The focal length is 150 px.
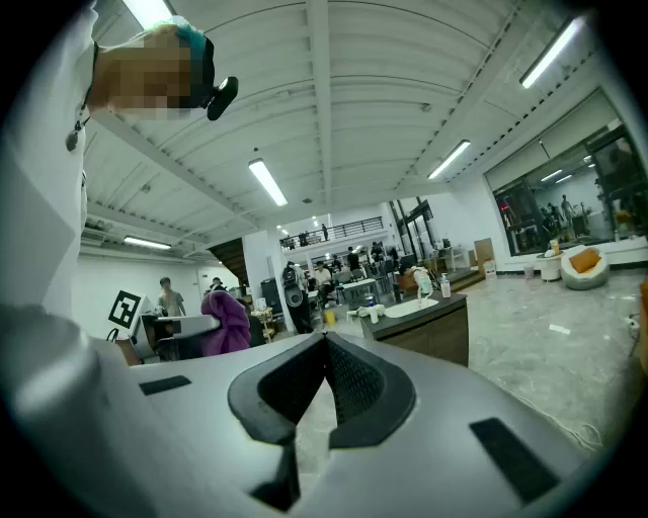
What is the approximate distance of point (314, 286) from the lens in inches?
150.91

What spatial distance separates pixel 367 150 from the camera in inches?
81.65

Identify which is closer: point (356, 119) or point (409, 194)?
point (356, 119)

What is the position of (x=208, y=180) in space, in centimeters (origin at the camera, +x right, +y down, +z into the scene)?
(-173.9, -114.3, 179.7)

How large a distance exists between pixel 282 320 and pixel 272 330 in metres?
0.41

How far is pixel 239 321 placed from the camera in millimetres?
215

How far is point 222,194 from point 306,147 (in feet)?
5.38

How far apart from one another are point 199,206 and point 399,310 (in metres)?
3.41

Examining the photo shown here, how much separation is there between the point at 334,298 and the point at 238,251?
2998 mm

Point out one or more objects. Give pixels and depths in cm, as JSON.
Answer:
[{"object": "cabinet", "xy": [430, 339], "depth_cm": 87.1}, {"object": "cloth", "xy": [230, 323], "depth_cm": 20.7}]

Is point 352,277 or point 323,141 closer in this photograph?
point 323,141

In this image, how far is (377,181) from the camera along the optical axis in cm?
308.7

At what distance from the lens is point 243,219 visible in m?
3.02

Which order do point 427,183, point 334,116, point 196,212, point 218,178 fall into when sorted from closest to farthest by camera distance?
point 334,116 < point 218,178 < point 196,212 < point 427,183

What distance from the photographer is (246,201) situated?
8.883 ft

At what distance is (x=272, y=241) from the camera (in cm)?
356.4

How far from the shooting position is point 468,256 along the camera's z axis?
3.42 metres

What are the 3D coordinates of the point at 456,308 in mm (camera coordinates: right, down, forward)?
(946, 366, 882)
